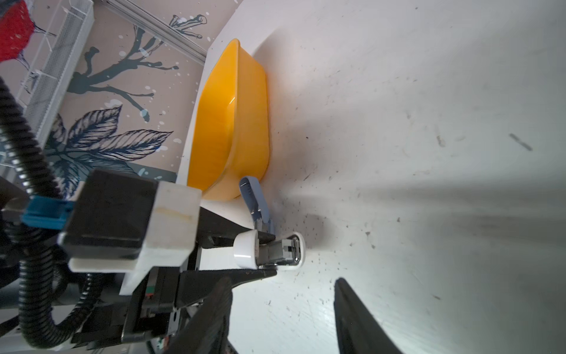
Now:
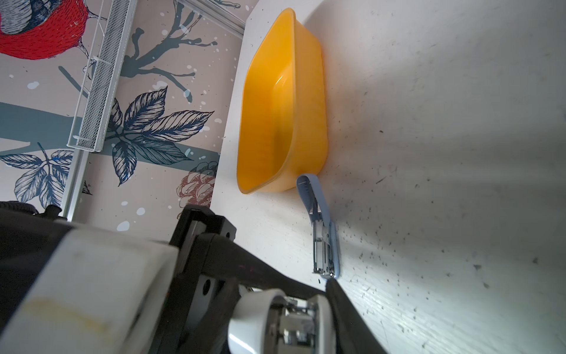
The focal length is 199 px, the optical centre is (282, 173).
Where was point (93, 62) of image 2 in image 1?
[34, 75]
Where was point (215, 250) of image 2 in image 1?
moved
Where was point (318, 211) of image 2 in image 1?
[259, 210]
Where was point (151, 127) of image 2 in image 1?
[100, 146]
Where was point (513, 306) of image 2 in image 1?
[388, 258]
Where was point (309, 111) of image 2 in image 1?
[249, 121]
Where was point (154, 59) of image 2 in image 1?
[108, 77]
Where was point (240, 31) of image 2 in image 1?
[202, 58]
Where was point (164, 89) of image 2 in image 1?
[119, 108]
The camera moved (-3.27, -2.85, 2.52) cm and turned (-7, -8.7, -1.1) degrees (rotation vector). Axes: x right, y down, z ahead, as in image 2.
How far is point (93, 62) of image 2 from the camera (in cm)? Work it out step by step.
In image 1: (34, 75)
Lens distortion: small, but non-square pixels can throw off triangulation
Estimated depth ≈ 56.8 cm
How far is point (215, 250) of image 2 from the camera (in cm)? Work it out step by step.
In image 1: it moved, so can't triangulate
Estimated depth ≈ 11.5 cm
